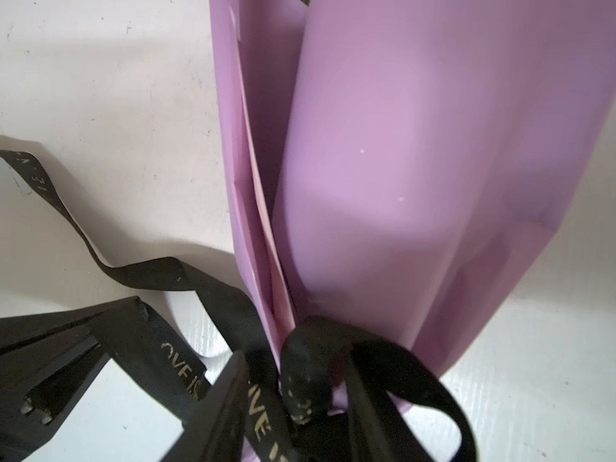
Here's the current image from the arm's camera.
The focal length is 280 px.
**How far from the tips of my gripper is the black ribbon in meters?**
About 0.038 m.

